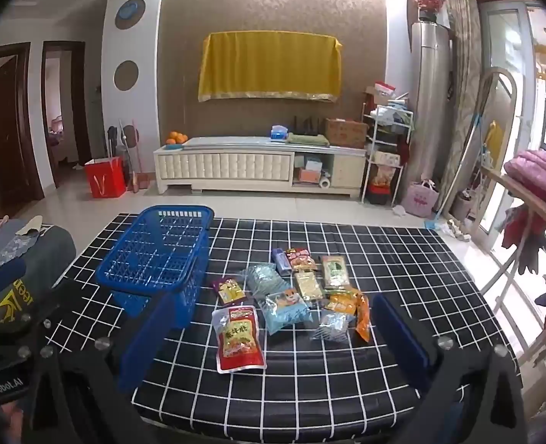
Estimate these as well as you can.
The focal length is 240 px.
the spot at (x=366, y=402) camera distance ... 25.7 cm
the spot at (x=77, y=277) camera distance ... 43.2 cm
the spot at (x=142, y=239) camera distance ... 46.8 cm
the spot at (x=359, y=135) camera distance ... 167.0 cm
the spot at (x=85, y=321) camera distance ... 33.6 cm
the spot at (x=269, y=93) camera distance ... 169.8 cm
